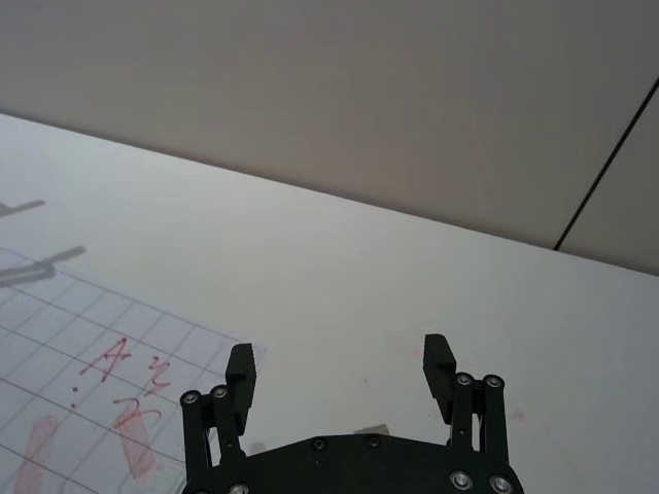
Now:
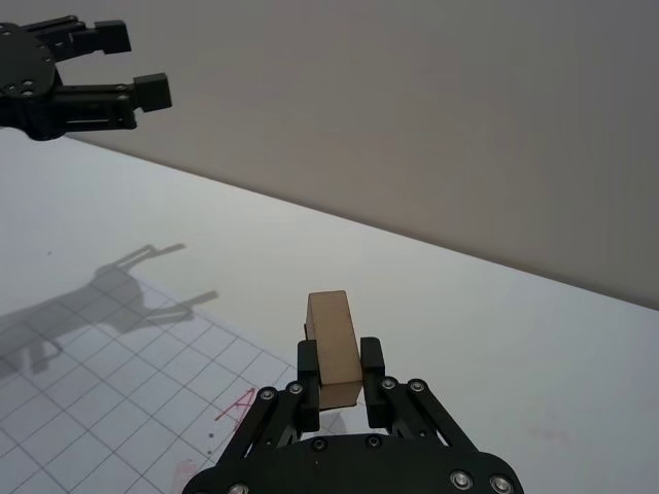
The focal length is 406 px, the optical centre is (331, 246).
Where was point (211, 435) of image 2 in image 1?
[75, 389]
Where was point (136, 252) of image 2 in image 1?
out of view
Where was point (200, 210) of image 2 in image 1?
[63, 165]
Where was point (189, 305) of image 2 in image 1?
[50, 262]
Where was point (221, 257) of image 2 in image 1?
[89, 213]
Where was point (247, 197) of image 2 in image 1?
[120, 151]
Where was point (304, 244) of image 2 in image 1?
[182, 196]
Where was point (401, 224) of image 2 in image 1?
[286, 175]
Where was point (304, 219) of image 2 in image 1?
[183, 172]
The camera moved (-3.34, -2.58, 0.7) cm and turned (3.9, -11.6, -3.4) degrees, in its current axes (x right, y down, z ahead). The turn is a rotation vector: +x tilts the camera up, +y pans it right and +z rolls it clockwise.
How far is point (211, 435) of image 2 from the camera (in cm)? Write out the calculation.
Match in image 1: (75, 389)
Lens distortion: small
Corrected for the turn = (75, 389) rotated by (-3.9, 11.6, 3.4) degrees = (166, 393)
Parallax in x = 166 − 211 = -45 px
Pixels from centre = 166 − 331 = -165 px
Depth = (focal length × move right − pixels from centre × move ahead) ÷ parallax = (406 × (-3.34) − (-165) × 0.7) ÷ (-45) = (-1356.04 − (-115.5)) ÷ (-45) = -1240.54 ÷ (-45) = 27.6 cm
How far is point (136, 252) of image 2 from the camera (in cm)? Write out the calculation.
Match in image 1: out of view, so can't triangulate
Depth ≈ 39.9 cm
